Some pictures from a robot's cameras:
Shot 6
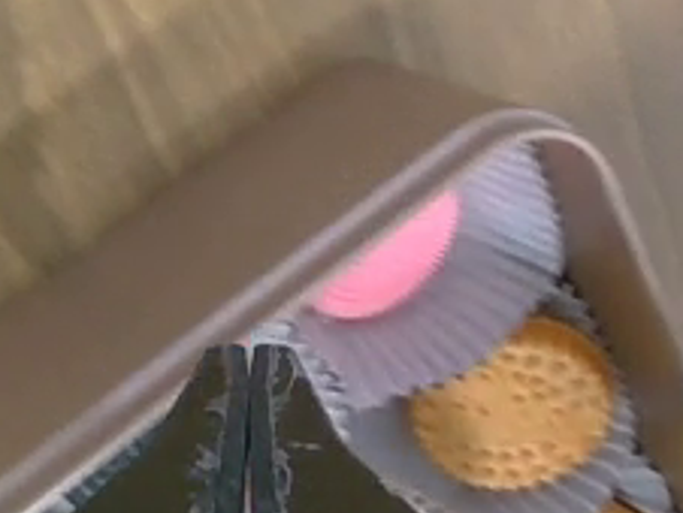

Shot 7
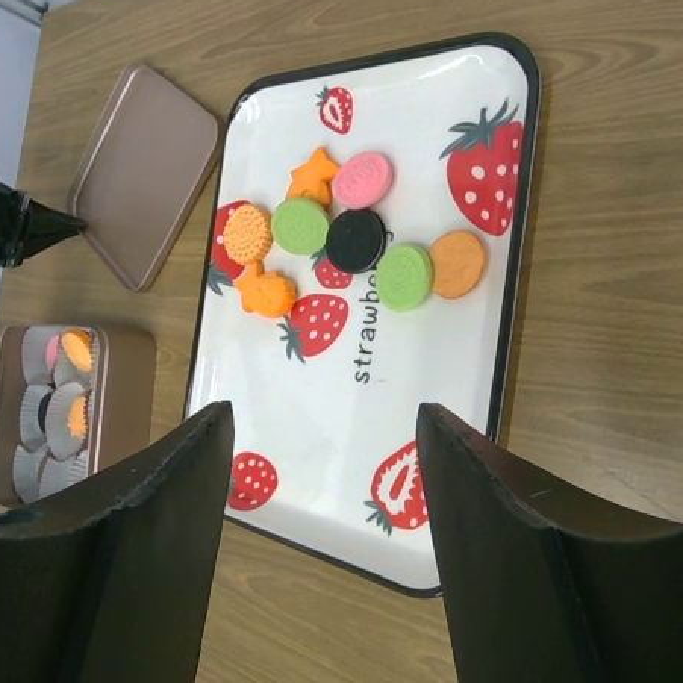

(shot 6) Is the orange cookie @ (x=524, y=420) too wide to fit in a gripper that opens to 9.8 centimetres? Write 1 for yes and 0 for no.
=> 0
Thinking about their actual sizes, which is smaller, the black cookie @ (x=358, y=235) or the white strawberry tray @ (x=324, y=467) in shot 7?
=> The black cookie
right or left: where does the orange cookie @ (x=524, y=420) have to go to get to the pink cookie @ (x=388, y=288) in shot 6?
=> Left
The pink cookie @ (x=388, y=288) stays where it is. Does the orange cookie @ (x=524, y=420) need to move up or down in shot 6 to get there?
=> Up
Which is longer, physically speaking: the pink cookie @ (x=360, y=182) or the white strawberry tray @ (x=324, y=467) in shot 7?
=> The white strawberry tray
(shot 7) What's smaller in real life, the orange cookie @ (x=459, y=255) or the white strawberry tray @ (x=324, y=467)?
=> The orange cookie
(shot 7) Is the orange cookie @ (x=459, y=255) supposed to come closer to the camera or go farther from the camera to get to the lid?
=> Farther
